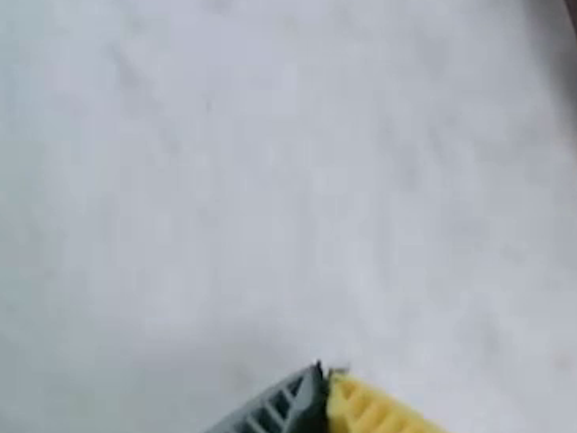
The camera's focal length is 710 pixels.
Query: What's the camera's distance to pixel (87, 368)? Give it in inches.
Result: 6.0 inches
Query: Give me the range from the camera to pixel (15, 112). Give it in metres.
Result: 0.176 metres
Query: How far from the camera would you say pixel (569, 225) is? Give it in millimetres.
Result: 140 millimetres
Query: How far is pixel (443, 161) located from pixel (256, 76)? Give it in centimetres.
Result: 4.7 centimetres
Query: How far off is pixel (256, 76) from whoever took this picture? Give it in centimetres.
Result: 16.6 centimetres
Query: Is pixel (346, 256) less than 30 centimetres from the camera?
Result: yes
